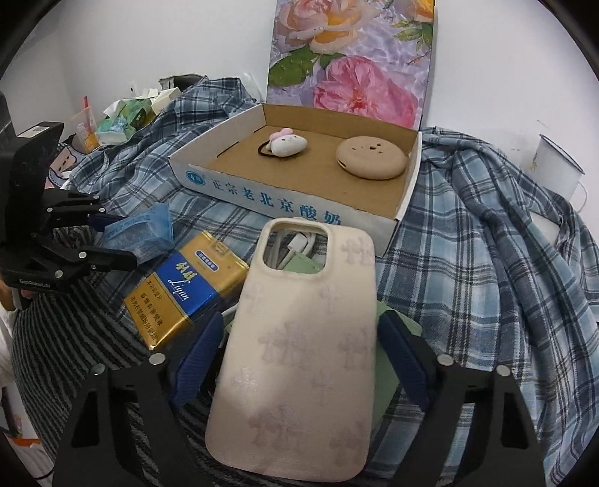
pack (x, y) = column 139, row 236
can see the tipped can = False.
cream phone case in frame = True.
